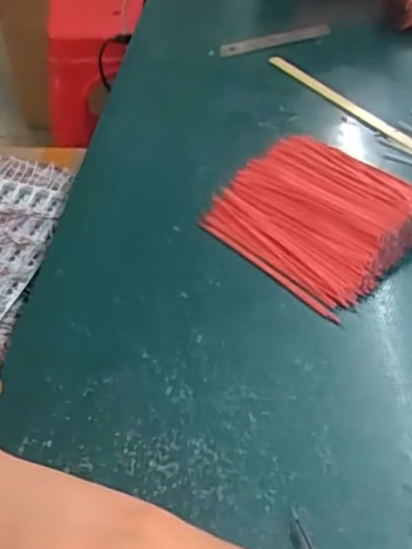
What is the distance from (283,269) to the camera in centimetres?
27.5

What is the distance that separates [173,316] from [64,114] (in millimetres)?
1274

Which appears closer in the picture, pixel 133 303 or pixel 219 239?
pixel 133 303

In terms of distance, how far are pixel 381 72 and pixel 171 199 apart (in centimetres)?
23.0

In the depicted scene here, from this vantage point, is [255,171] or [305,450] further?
[255,171]

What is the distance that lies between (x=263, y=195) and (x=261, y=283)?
5.4 cm

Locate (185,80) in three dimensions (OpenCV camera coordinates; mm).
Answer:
(-13, -127, 420)

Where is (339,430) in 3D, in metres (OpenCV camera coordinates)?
(0.047, 0.055, 0.211)

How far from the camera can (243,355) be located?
237mm

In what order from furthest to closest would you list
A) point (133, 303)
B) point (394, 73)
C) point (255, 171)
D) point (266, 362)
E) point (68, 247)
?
point (394, 73)
point (255, 171)
point (68, 247)
point (133, 303)
point (266, 362)

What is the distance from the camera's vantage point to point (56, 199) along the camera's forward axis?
680 millimetres

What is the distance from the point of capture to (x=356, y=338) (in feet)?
0.805

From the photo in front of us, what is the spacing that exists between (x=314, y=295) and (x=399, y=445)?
78 millimetres

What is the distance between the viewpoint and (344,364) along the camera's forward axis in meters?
0.234

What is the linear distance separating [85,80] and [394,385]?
1.196 metres

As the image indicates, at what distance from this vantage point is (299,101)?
0.400 meters

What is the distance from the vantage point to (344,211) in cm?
28.7

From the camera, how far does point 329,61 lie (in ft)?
1.578

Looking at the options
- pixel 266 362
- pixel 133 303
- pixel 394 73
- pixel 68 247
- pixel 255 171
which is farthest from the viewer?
pixel 394 73

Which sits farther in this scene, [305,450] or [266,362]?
[266,362]

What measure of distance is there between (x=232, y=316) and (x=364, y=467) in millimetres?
84

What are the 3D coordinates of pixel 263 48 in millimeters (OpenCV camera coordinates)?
(41, -161, 454)

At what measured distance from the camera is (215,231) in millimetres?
296
